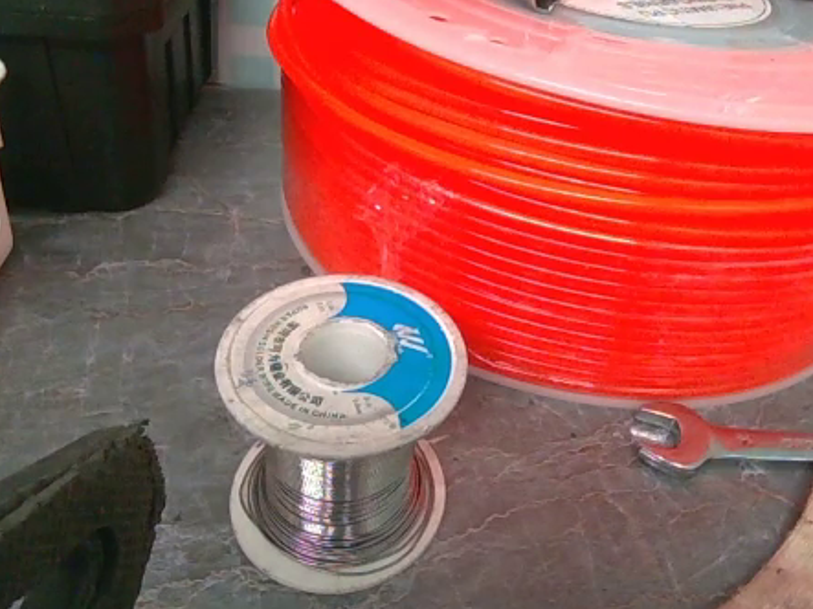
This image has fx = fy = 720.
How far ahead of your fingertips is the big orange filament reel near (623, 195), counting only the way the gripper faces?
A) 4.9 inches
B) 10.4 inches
A
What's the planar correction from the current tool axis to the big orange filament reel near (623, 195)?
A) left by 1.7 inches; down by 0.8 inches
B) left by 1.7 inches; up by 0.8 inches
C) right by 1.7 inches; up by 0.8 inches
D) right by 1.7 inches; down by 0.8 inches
D
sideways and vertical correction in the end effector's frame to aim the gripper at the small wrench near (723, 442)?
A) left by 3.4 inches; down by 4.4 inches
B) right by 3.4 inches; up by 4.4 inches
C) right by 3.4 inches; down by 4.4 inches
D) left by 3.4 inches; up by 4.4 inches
C
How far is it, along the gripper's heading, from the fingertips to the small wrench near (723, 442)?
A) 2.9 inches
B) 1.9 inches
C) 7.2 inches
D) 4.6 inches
D
